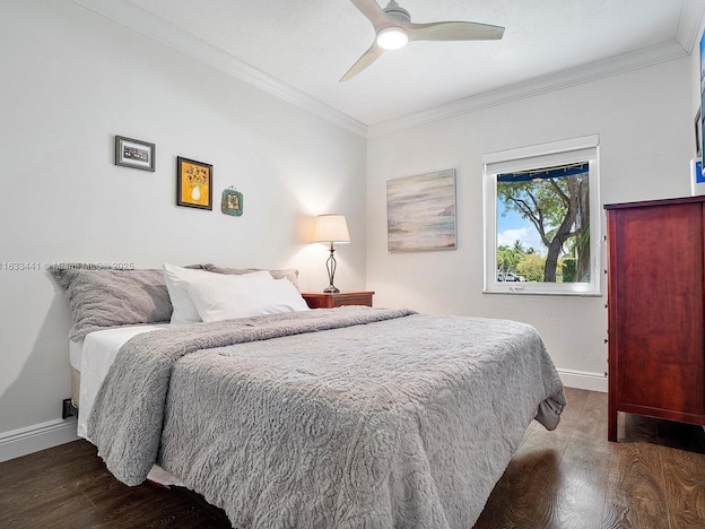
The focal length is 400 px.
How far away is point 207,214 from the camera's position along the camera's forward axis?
2808mm

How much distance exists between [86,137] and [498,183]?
3.07 meters

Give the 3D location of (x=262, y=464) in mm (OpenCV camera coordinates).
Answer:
(-207, 460, 909)

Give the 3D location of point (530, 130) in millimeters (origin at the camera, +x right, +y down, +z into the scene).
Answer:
(1476, -1112, 3300)

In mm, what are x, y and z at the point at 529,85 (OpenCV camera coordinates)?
(1452, -1472, 3269)

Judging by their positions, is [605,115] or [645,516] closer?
[645,516]

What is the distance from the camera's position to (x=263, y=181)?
3230mm

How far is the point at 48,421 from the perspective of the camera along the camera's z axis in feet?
6.66

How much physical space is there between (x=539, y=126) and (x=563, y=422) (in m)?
2.28

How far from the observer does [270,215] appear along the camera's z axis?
329 centimetres

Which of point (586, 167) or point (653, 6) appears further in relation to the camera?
point (586, 167)

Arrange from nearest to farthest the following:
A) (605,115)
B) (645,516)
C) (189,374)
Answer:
(189,374)
(645,516)
(605,115)

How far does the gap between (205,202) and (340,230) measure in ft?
3.88

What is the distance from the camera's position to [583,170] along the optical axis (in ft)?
10.2

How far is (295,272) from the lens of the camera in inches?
128

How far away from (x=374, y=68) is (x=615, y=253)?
2.12 metres

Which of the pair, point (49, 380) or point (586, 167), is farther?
point (586, 167)

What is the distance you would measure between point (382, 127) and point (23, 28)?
2.94 metres

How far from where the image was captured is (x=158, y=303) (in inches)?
85.4

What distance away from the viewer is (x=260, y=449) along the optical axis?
92 centimetres

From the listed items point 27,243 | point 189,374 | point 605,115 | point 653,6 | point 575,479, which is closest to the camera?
point 189,374

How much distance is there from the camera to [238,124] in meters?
3.04

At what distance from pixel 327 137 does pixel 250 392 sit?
325cm
